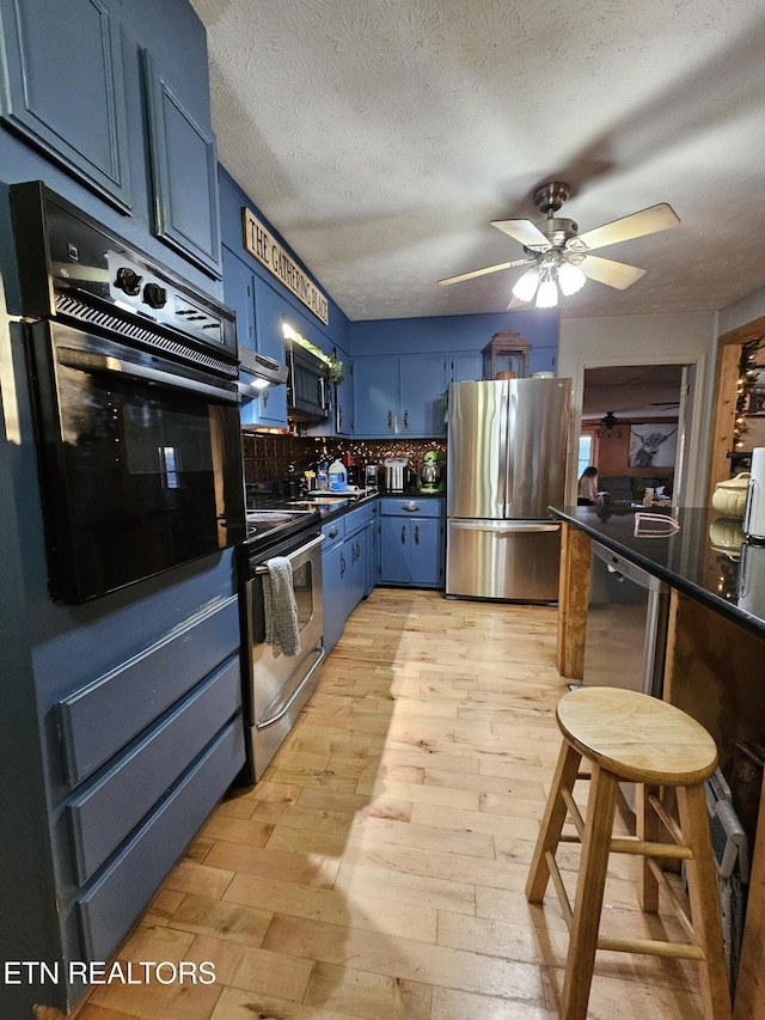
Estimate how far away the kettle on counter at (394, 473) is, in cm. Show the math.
Endpoints: (396, 457), (396, 494)
Actual span ~ 34.1 cm
Span in the image = 494 - 457 = 37 px
Focal length ~ 410 px
Distance = focal length * actual span / span in the image = 410 * 34.1 / 37 = 377.9 cm
